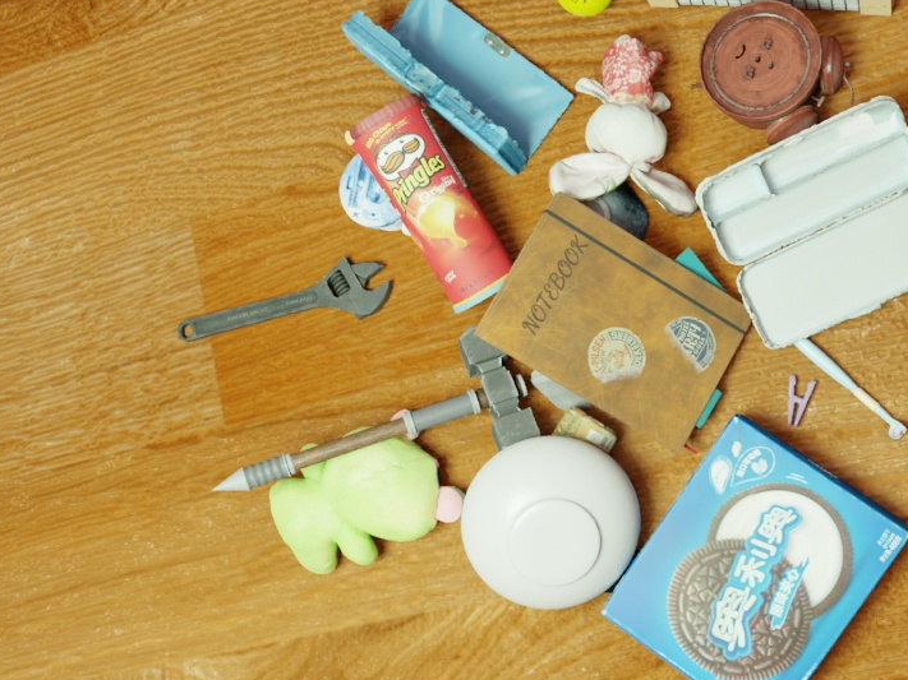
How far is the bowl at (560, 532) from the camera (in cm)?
112.8
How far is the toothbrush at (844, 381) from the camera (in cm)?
114.0
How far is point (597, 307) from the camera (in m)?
1.137
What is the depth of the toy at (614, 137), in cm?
118.3
